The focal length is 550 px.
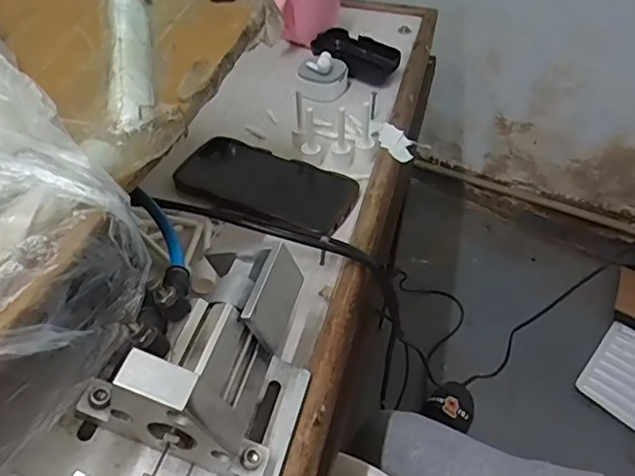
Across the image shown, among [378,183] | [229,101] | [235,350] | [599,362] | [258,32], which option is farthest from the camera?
[599,362]

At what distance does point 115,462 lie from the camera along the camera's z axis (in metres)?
0.300

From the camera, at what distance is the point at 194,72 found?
36.6 centimetres

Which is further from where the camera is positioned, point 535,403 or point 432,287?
point 432,287

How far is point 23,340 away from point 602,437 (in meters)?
1.213

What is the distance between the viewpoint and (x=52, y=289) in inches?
9.66

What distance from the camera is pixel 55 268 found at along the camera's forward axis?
24.1 cm

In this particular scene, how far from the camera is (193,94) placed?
1.149 feet

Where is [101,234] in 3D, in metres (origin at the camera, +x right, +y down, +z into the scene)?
(-0.104, -0.002, 0.265)

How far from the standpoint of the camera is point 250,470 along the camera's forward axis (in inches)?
12.05

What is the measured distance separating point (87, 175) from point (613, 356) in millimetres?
1277

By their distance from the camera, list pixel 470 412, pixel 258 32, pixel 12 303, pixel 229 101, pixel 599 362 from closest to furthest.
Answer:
1. pixel 12 303
2. pixel 258 32
3. pixel 229 101
4. pixel 470 412
5. pixel 599 362

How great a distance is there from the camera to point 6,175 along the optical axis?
259mm

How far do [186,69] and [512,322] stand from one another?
1105mm

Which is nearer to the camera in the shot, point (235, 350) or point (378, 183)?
point (235, 350)

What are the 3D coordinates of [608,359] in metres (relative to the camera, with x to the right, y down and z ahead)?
(0.652, 0.274, 1.230)

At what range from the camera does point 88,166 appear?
0.266 meters

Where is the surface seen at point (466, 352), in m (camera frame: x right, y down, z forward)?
(0.347, 0.267, 1.277)

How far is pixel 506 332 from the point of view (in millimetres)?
1271

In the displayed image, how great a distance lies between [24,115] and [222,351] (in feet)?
0.505

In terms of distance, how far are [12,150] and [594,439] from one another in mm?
1225

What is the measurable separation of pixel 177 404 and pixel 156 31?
0.272 m

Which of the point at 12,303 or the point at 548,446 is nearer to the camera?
the point at 12,303
